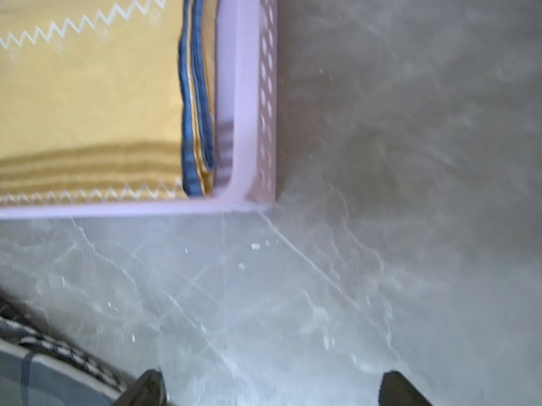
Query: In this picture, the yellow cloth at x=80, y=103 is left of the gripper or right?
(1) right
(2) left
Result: (2)
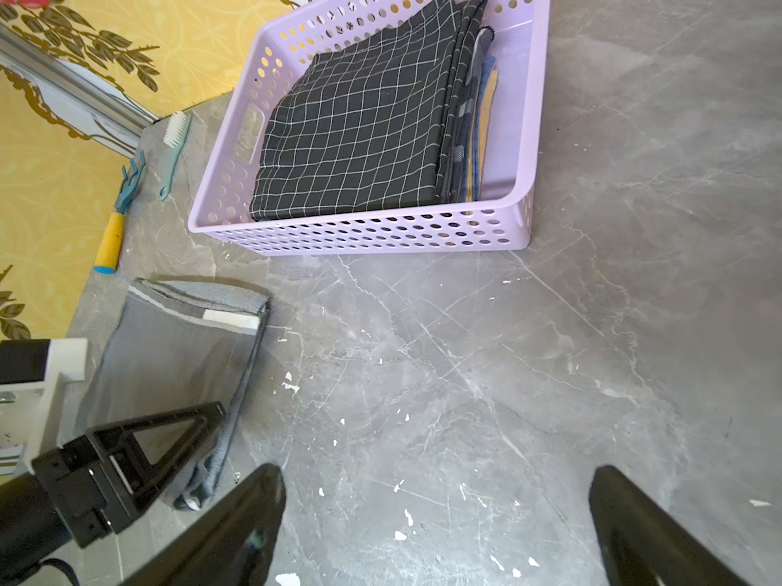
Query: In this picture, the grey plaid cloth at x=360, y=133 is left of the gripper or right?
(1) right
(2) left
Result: (2)
